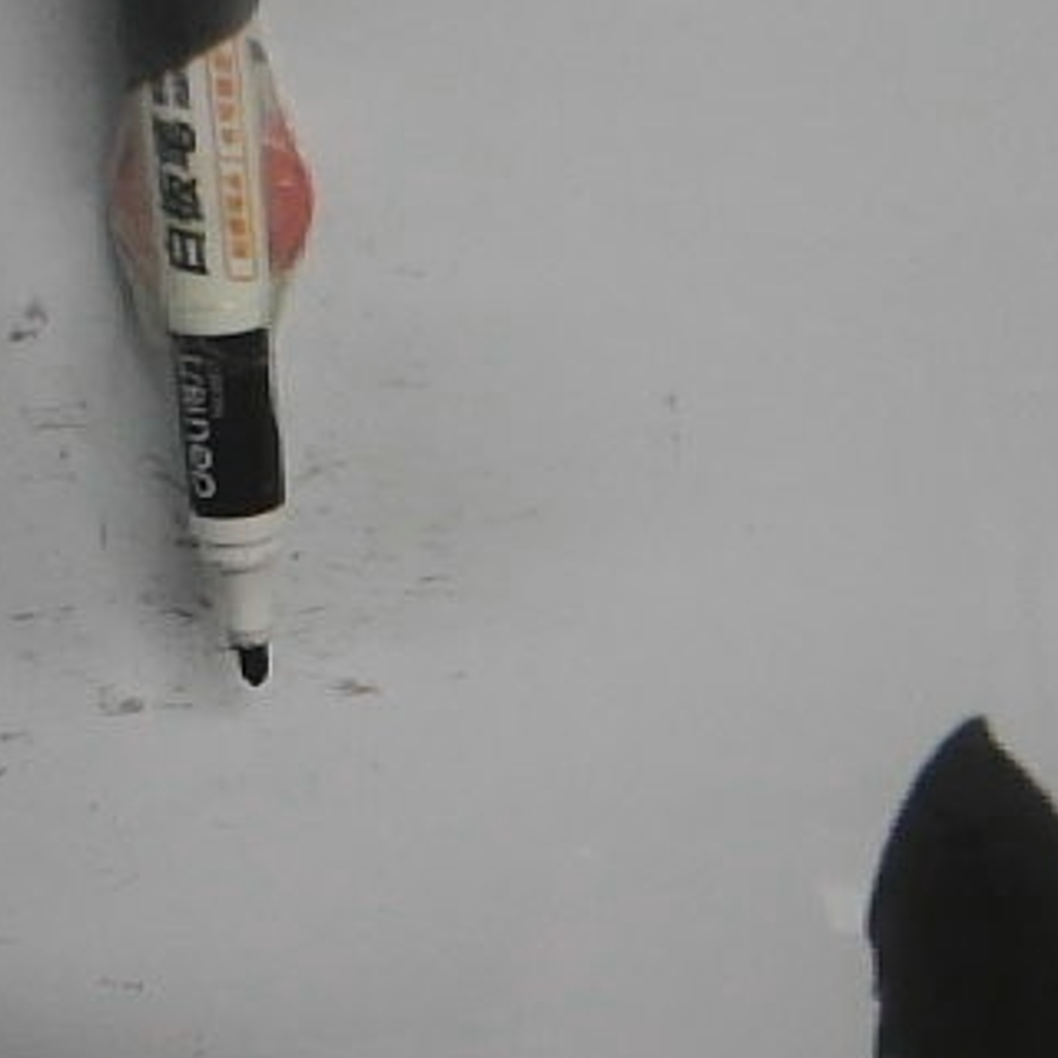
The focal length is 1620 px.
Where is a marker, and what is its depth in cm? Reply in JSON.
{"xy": [210, 180], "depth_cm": 21.8}
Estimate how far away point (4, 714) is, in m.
0.28
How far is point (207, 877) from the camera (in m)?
0.29
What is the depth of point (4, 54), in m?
0.23
